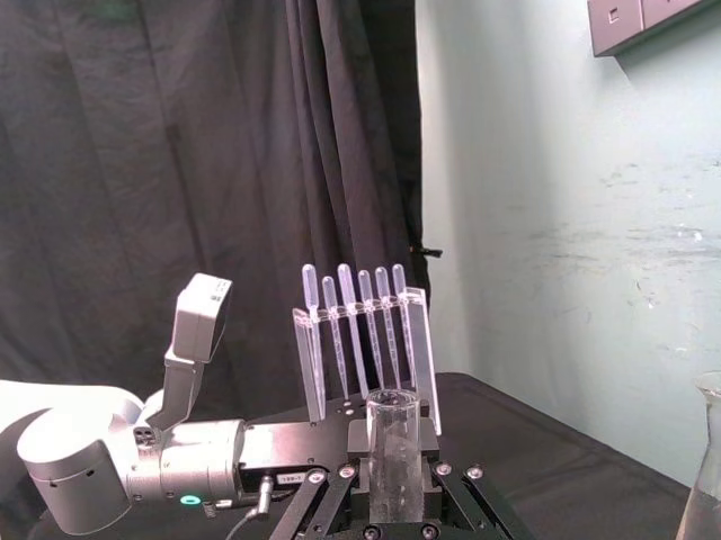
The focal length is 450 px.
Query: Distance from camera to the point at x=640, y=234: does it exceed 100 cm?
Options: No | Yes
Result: No
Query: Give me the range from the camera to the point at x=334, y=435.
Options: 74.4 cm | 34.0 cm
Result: 34.0 cm
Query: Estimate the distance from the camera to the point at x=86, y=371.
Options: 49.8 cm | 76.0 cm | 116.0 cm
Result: 116.0 cm
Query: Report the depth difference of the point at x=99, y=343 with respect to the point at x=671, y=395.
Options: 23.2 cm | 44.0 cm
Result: 44.0 cm
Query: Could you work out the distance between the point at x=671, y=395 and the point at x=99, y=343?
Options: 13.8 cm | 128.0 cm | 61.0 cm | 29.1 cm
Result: 128.0 cm
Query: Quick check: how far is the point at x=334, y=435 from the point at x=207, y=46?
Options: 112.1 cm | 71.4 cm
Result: 112.1 cm
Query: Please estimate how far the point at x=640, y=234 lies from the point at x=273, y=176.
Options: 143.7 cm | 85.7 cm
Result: 85.7 cm
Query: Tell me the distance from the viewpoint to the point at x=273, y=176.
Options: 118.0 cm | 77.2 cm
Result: 118.0 cm
